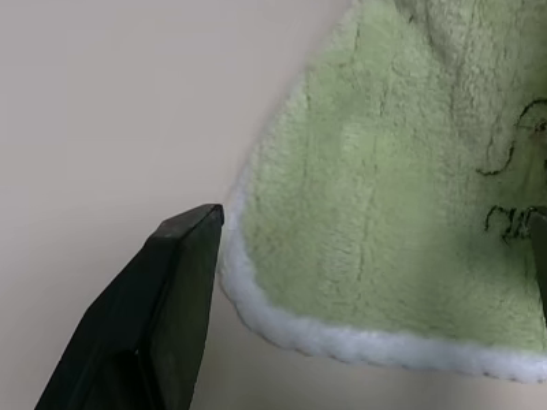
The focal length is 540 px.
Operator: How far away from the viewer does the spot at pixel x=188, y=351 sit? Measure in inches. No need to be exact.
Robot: Estimated at 4 inches.
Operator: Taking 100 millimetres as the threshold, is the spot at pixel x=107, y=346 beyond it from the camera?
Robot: Nope.
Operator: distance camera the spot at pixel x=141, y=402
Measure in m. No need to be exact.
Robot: The spot at pixel x=141, y=402 sits about 0.08 metres away.
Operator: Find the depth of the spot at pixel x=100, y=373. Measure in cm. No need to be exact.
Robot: That's 7 centimetres.
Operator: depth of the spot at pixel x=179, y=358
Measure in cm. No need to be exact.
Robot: I'd say 9 centimetres.
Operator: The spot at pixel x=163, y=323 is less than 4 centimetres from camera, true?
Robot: Nope.
